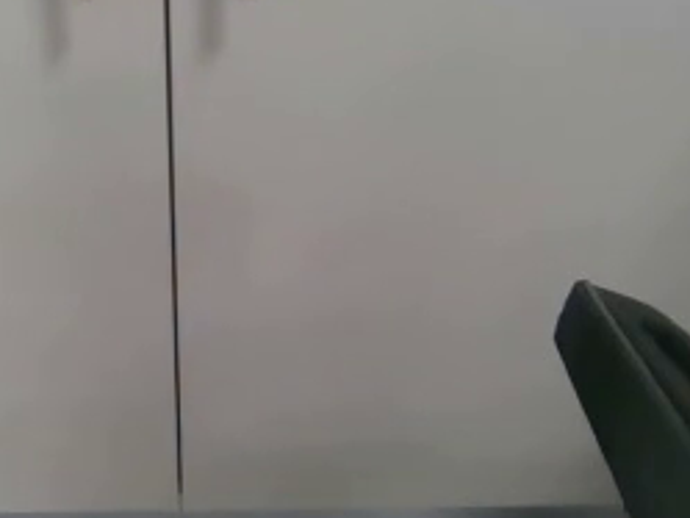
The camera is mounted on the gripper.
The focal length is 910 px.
Input: Tell me which of the cabinet doors at (153, 181) and the surface at (214, 333) sits nearer to the lens.
Output: cabinet doors at (153, 181)
Input: What is the depth value of the surface at (156, 353), in centimetres? Digits only.
Output: 61.8
Input: Tell me: the surface at (40, 311) or the surface at (392, 516), which is nearer the camera?
Output: surface at (40, 311)
Input: What's the as-the-crow-flies distance from the surface at (478, 51) to the cabinet doors at (153, 181), in centimetres? Digits only.
Output: 19.1
